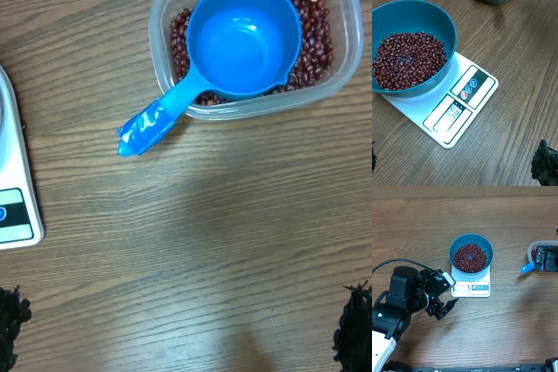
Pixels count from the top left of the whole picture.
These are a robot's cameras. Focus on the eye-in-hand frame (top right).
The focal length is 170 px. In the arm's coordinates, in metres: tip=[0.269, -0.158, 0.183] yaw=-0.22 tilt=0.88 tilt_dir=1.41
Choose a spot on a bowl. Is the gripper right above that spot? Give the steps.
Bowl: at (420, 15)
Spot straight below the gripper: (464, 162)
Offset right in the image ≈ -0.072 m
Offset up in the image ≈ 0.234 m
Image right, in the arm's axes = (cos(yaw), sin(yaw)) = (cos(-0.22), sin(-0.22)) = (0.976, -0.218)
Image up, in the arm's axes = (-sin(yaw), cos(yaw)) = (0.218, 0.976)
Move = offset right × image right + offset up × image up = -0.072 × (0.976, -0.218) + 0.234 × (0.218, 0.976) = (-0.019, 0.244) m
Goal = tip + move = (0.269, -0.158) + (-0.019, 0.244) = (0.250, 0.086) m
Length of the move = √((-0.019)² + 0.244²) = 0.245 m
Lined up (within 0.02 m)? 0.245 ≥ 0.02, so no
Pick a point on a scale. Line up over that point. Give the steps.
Scale: at (468, 88)
Spot straight below the gripper: (464, 162)
Offset right in the image ≈ 0.010 m
Offset up in the image ≈ 0.121 m
Image right, in the arm's axes = (cos(yaw), sin(yaw)) = (cos(-0.22), sin(-0.22)) = (0.976, -0.218)
Image up, in the arm's axes = (-sin(yaw), cos(yaw)) = (0.218, 0.976)
Move = offset right × image right + offset up × image up = 0.010 × (0.976, -0.218) + 0.121 × (0.218, 0.976) = (0.036, 0.116) m
Goal = tip + move = (0.269, -0.158) + (0.036, 0.116) = (0.305, -0.042) m
Length of the move = √(0.036² + 0.116²) = 0.121 m
Lined up already (within 0.02 m)? 0.121 ≥ 0.02, so no
